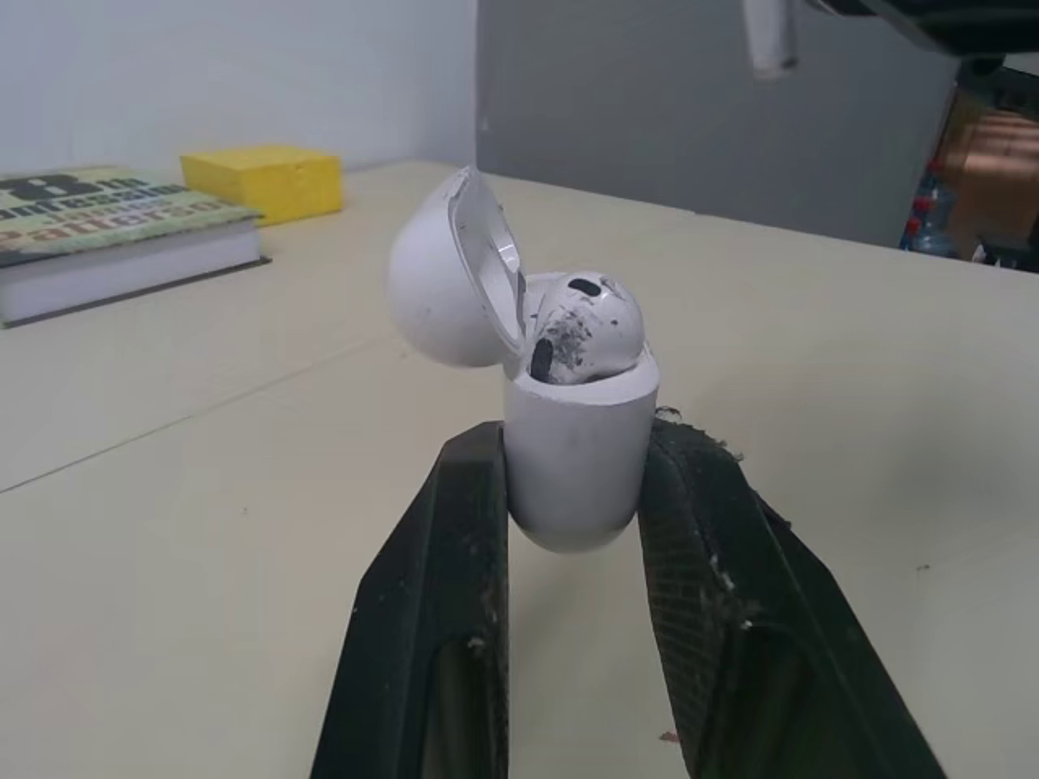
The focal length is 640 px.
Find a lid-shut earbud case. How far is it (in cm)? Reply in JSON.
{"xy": [463, 304], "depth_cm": 7.2}
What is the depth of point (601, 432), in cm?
7.6
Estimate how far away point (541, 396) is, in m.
0.075
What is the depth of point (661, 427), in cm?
8.4
